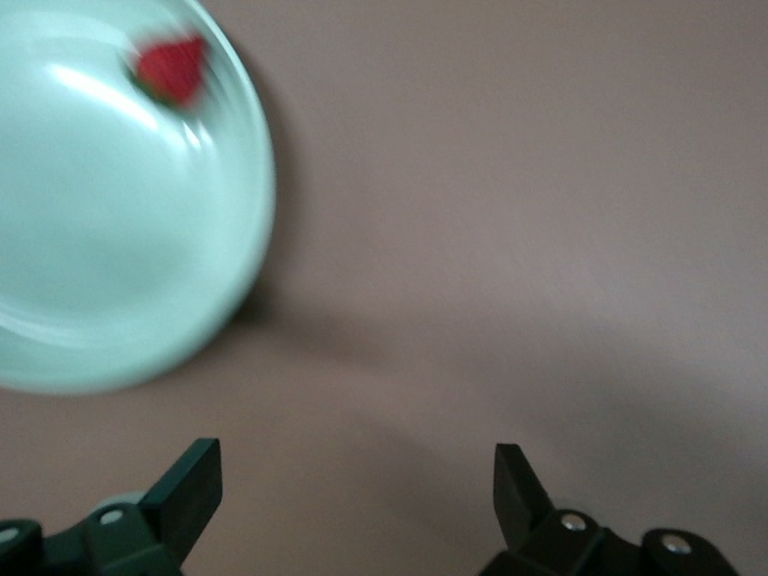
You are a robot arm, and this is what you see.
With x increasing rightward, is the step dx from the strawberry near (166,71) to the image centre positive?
yes
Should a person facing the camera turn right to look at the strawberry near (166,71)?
yes
